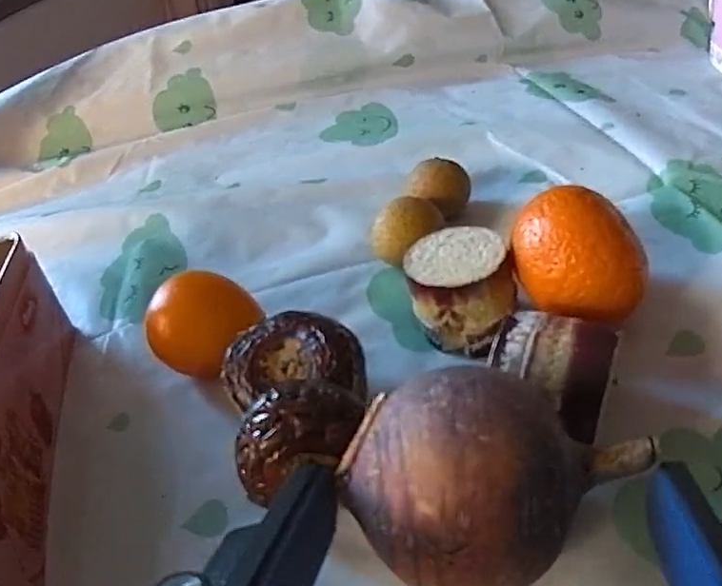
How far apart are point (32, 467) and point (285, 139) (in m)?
0.23

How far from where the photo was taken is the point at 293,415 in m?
0.12

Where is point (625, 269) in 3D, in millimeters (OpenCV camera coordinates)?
(74, -7, 152)

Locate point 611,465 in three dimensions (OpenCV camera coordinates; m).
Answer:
(0.051, 0.036, 0.110)

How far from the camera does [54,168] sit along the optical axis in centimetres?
34.4

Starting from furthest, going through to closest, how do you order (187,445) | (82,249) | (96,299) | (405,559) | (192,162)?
(192,162)
(82,249)
(96,299)
(187,445)
(405,559)

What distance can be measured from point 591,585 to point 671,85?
1.085ft

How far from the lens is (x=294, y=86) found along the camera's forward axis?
36.7 centimetres

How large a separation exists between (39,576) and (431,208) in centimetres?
18.0

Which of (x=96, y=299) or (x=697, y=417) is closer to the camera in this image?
(x=697, y=417)

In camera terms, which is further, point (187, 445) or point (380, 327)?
point (380, 327)

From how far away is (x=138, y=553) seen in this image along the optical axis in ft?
0.46

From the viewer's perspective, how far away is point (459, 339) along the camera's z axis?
171mm

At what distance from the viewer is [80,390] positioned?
0.645 ft

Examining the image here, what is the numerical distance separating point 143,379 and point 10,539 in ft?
0.25

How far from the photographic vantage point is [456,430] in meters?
0.10

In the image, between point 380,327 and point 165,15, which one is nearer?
point 380,327

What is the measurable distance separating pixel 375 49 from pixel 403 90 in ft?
0.13

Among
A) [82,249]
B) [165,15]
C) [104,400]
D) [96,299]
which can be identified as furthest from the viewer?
[165,15]

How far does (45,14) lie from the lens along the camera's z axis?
4.685 ft

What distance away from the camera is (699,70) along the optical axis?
1.132 ft

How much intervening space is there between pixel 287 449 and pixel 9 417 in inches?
4.00

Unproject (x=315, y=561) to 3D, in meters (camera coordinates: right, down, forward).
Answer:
(-0.010, 0.049, 0.100)
